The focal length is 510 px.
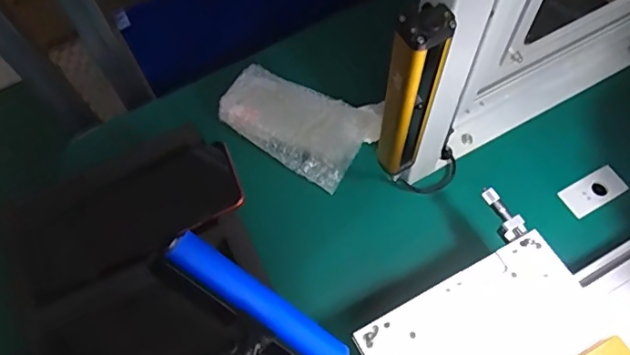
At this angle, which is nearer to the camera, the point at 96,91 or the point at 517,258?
the point at 517,258

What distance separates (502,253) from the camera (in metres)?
0.47

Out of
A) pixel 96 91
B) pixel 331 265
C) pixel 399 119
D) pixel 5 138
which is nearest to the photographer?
pixel 399 119

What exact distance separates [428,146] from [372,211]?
105 mm

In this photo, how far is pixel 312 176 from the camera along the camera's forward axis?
612 mm

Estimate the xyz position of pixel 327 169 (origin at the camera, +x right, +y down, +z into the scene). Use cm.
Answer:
(1.5, -0.9, 61.4)

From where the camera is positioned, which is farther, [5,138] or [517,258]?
[5,138]

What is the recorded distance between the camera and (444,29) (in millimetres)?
326

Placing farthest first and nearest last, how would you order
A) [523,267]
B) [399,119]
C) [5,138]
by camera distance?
[5,138], [523,267], [399,119]

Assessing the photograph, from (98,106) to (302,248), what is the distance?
1.481 feet

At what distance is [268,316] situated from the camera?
1.225ft

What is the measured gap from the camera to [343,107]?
0.64 meters

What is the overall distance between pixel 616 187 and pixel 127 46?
0.67 meters

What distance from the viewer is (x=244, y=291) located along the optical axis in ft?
1.22

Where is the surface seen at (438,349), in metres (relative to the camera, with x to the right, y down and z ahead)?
(0.106, 0.147, 0.437)

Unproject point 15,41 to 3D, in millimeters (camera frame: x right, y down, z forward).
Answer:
(-509, -231, 865)

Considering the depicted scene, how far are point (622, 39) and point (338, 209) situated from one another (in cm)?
42.0

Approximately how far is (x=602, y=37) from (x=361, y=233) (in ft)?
1.23

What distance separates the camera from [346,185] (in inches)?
24.30

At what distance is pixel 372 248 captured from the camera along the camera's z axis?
58.7cm

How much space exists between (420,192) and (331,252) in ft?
0.42

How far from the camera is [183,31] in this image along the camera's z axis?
0.76 metres

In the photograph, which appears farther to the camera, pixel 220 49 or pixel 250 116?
pixel 220 49
